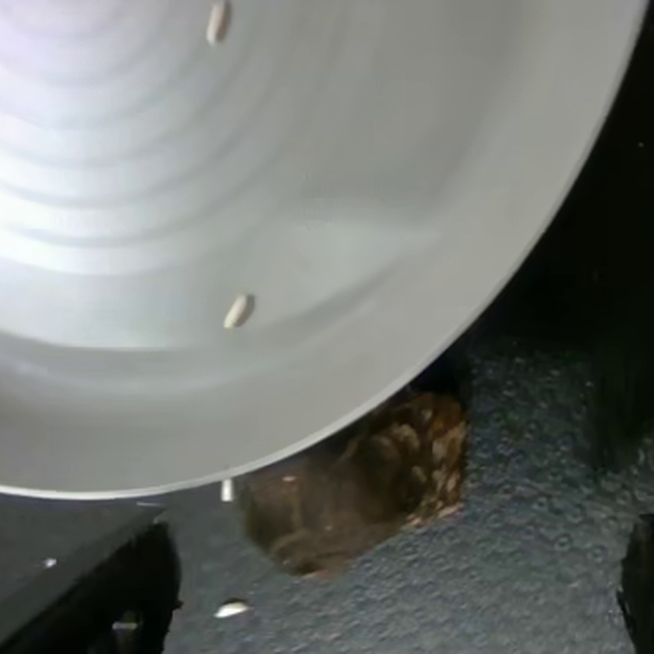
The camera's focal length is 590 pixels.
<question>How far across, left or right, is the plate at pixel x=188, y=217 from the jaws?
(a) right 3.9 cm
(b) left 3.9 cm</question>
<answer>b</answer>
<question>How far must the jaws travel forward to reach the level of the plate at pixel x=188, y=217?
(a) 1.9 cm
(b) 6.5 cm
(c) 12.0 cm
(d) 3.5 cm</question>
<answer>d</answer>
